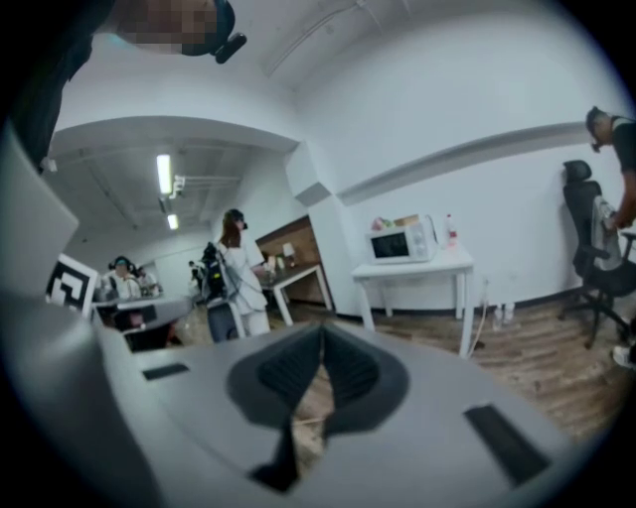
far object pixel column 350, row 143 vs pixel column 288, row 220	pixel column 288, row 220
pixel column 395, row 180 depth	4 ft
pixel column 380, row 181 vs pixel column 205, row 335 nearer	pixel column 380, row 181
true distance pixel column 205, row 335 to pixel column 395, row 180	12 ft
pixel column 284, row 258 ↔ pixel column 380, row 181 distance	6 ft
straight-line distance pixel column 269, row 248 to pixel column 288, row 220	3 ft
